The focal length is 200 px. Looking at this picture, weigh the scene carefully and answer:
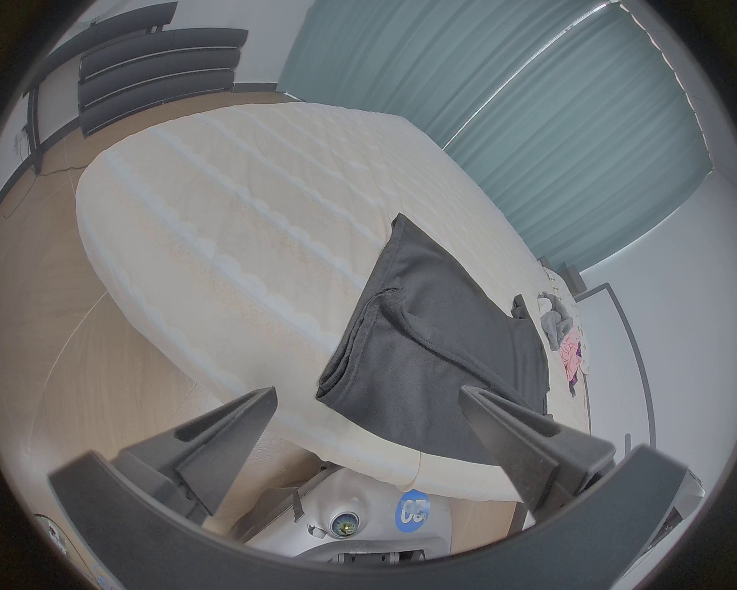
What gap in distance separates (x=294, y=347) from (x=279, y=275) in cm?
6.7

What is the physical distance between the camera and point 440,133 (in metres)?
1.176

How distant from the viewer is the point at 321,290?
0.625ft

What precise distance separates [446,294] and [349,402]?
21.1cm

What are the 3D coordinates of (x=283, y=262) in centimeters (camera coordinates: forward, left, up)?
(18.1, 8.1, 3.1)

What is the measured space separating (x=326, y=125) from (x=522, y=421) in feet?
1.858

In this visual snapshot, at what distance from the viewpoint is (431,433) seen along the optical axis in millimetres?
175

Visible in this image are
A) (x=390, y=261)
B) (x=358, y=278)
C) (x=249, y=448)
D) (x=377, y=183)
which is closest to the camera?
(x=249, y=448)

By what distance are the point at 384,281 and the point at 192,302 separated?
7.67 inches

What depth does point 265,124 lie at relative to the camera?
259 mm

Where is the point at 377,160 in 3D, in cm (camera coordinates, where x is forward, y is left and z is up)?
(39.6, -2.3, 30.2)

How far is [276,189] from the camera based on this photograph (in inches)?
8.44

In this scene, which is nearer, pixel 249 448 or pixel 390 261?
pixel 249 448

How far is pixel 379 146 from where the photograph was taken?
457 millimetres

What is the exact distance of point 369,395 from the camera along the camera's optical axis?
0.535 ft

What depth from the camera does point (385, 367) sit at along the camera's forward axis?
18.5 centimetres

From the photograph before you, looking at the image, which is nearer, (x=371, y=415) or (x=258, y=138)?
(x=371, y=415)

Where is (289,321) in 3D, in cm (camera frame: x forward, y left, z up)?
(16.3, 6.7, -2.2)

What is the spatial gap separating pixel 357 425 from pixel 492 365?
0.829ft

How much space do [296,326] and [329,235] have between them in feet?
0.375

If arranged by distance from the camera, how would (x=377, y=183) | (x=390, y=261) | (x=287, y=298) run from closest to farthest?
(x=287, y=298) < (x=390, y=261) < (x=377, y=183)

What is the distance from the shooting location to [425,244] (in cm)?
30.6

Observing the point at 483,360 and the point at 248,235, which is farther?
the point at 483,360
